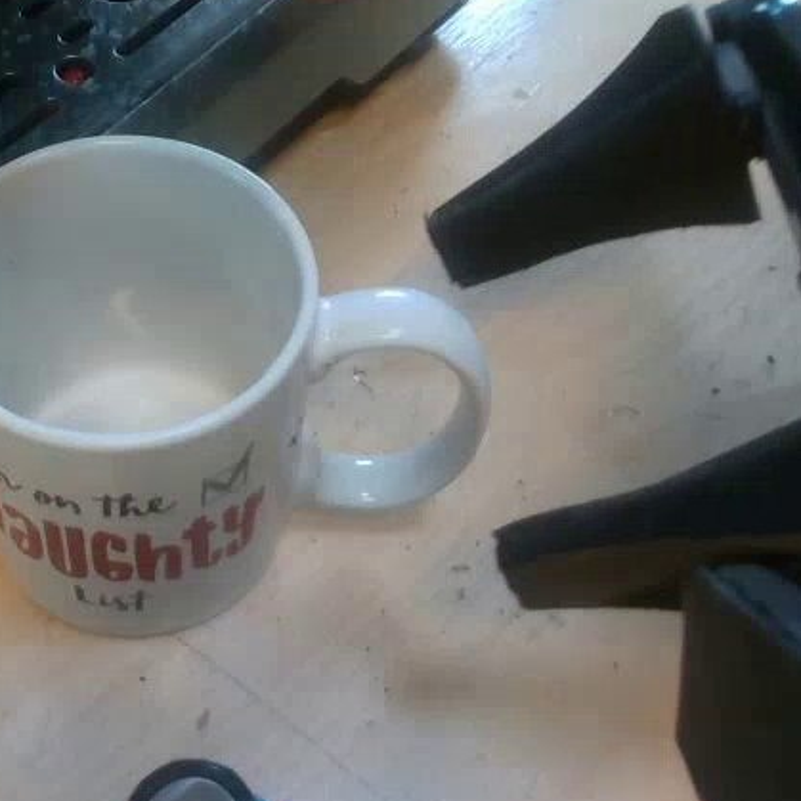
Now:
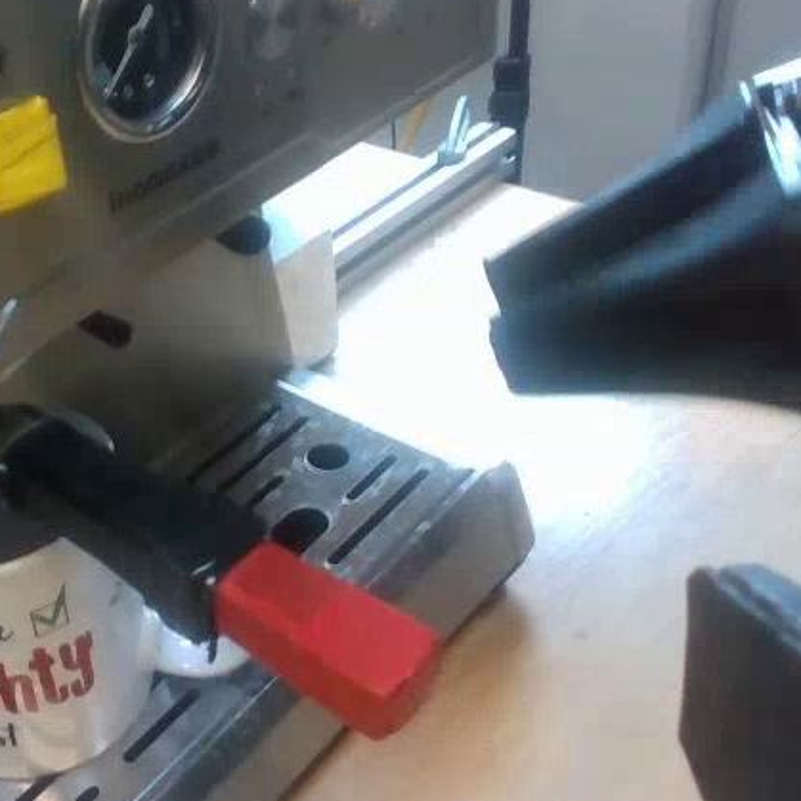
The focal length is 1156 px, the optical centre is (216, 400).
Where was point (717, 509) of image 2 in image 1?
out of view
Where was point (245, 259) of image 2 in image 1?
out of view
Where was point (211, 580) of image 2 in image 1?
out of view
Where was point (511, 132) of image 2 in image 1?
out of view
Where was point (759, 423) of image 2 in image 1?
out of view
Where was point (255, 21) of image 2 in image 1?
out of view
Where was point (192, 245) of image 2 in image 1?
out of view
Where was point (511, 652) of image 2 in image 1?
[436, 110]
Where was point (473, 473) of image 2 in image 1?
out of view
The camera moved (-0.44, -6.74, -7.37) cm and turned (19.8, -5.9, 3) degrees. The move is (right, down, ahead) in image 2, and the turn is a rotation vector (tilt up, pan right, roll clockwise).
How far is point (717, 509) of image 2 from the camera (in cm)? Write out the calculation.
Same point in image 1: out of view, so can't triangulate
Depth ≈ 52.3 cm
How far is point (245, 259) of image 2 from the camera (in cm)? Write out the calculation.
Same point in image 1: out of view, so can't triangulate
Depth ≈ 50.2 cm
